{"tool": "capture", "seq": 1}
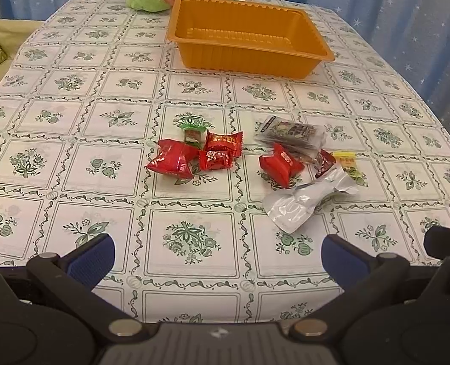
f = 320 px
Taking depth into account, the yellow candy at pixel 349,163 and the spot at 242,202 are 15.4 centimetres apart.
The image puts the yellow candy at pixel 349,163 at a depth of 38.3 centimetres.
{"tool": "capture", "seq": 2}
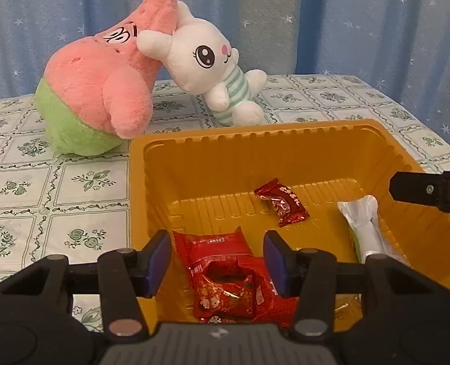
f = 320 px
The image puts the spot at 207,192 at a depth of 31.9 centimetres.
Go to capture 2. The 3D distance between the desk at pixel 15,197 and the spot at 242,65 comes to 50.3 centimetres.
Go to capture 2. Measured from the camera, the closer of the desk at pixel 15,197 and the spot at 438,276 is the spot at 438,276.
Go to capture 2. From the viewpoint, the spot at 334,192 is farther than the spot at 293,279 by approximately 24.1 centimetres.
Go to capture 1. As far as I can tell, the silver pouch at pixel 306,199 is 32.4 centimetres from the camera.
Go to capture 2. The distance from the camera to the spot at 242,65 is 63.1 centimetres.
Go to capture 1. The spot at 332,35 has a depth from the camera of 69.6 centimetres.
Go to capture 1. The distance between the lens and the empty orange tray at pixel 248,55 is 47.0 centimetres.
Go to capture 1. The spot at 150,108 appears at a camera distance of 42.1 centimetres.
